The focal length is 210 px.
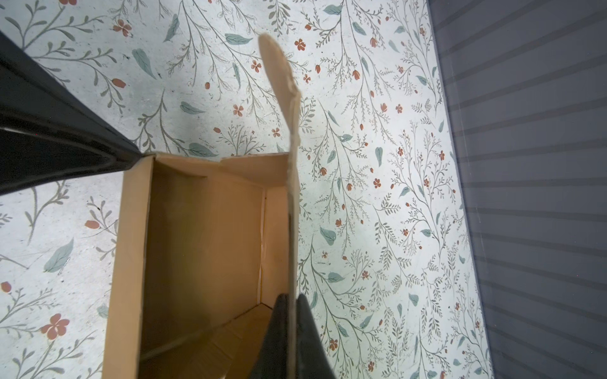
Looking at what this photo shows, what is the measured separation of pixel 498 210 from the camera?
1.478 ft

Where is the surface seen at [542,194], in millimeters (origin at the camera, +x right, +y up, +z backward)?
(453, -14, -387)

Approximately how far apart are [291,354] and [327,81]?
0.333m

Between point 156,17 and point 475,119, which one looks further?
point 475,119

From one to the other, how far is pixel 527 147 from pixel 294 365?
55.3 centimetres

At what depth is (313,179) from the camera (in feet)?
1.016

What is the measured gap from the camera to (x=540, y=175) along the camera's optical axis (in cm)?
38.3

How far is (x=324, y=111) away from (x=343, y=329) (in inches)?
12.24

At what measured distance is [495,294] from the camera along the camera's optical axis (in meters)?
0.492

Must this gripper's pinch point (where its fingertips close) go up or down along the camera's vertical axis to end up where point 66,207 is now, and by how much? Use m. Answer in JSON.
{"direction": "up", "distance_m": 0.032}

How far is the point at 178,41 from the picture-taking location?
0.789ft

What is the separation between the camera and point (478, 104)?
1.436 feet

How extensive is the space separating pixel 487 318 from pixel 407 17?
0.670 metres

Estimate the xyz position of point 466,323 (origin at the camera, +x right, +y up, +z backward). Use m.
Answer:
(0.377, -0.280, -0.463)

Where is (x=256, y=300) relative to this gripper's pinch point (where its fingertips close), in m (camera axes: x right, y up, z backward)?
(-0.043, -0.069, -0.145)

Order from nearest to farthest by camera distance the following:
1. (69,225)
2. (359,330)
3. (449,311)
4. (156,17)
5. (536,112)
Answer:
(69,225)
(156,17)
(359,330)
(536,112)
(449,311)

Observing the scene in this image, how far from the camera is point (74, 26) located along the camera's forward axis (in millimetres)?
203

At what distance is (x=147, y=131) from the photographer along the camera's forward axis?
0.225 metres

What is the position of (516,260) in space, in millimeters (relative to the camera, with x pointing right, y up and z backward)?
(465, -145, -443)

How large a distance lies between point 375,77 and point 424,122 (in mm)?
143

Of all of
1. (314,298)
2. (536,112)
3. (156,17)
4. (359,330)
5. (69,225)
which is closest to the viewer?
(69,225)

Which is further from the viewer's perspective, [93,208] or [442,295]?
[442,295]

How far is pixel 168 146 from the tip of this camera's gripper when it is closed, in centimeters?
21.6

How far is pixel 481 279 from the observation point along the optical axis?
20.12 inches

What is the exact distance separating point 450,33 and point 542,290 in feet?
1.700

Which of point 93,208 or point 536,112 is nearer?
point 93,208

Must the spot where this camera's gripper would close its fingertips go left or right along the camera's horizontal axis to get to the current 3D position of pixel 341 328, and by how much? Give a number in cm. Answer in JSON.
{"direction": "right", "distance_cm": 7.1}
